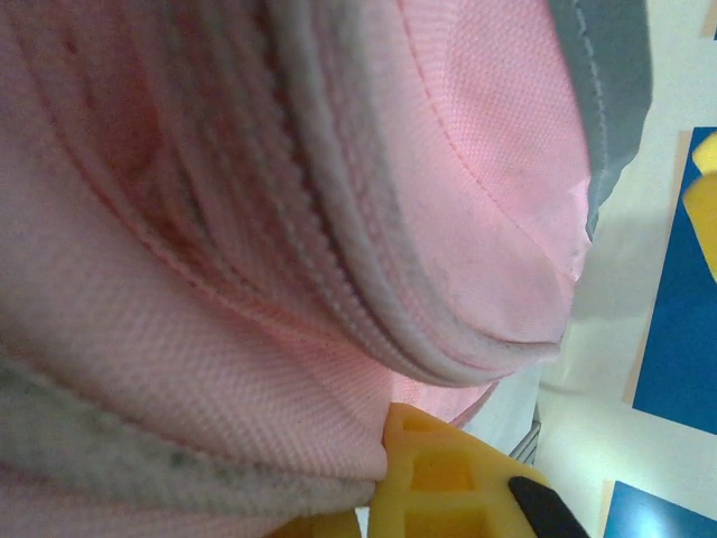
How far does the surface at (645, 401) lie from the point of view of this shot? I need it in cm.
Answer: roughly 66.5 centimetres
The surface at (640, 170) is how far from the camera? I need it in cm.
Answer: roughly 63.4 centimetres
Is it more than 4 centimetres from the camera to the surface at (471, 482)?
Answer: yep
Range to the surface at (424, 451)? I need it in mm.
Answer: roughly 72 millimetres
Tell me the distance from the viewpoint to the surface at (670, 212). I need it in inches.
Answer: roughly 24.4 inches
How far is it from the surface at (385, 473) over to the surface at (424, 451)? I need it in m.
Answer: roughly 0.010 metres
